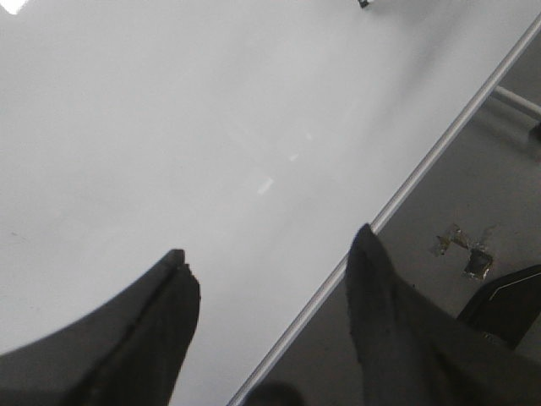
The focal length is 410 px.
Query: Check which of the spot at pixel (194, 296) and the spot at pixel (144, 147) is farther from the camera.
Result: spot at pixel (144, 147)
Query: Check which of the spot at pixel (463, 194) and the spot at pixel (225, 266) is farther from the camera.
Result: spot at pixel (463, 194)
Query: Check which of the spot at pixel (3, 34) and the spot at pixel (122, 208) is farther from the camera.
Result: spot at pixel (122, 208)
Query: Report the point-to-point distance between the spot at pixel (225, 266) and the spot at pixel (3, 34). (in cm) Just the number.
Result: 23.1
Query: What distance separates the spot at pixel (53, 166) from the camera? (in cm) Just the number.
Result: 26.9
